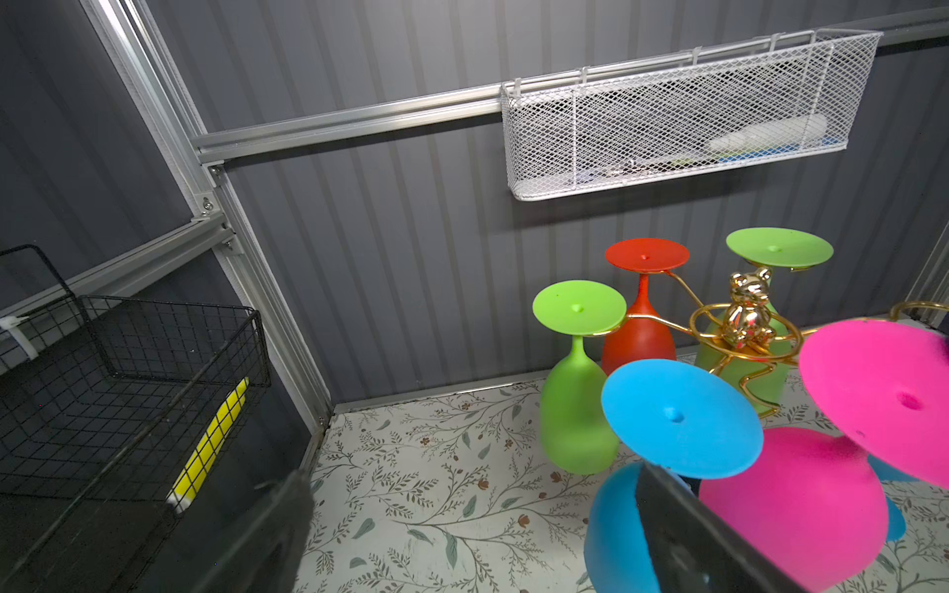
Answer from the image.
Should a hand pushing the gold bear toward the gripper rest on its left side, camera's view?
=> no
Dragging the gold bear to the right in the image: away from the centre or toward the centre?
=> away from the centre
